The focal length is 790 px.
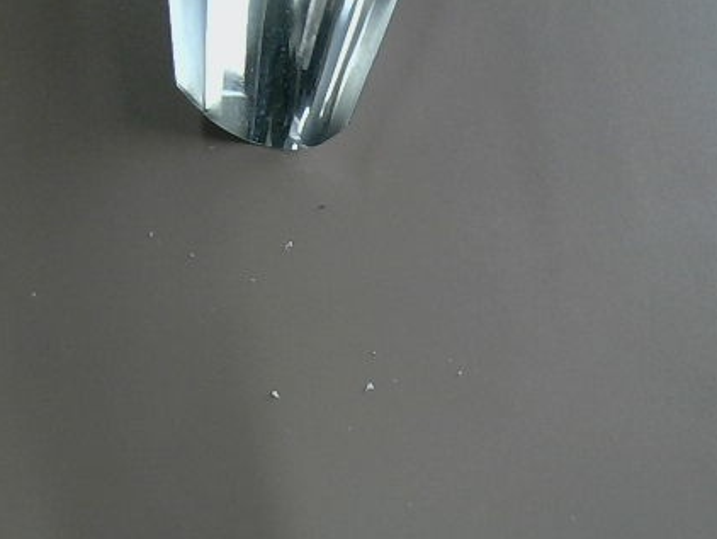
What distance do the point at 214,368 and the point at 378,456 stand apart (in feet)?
0.25

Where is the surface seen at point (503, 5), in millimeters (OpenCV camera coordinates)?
(59, -107, 322)

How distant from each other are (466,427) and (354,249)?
0.09 m

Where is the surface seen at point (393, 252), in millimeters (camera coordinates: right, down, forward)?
(15, -7, 326)

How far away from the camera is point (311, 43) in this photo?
0.31 metres

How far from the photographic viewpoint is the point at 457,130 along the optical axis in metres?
0.32

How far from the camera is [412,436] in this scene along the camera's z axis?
32.6cm

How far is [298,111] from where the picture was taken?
311 mm

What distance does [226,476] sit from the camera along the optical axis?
1.085ft

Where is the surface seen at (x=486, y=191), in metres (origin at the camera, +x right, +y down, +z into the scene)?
(0.053, -0.032, 0.323)

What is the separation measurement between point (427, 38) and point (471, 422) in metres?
0.16

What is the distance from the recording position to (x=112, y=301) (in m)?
0.33

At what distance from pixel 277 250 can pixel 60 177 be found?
0.09 metres

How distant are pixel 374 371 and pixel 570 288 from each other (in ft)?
0.29

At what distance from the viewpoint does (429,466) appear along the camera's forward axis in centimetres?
32.5

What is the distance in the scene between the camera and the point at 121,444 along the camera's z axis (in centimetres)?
33.4

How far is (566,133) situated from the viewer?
321 mm

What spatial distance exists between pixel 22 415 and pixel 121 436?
0.04m
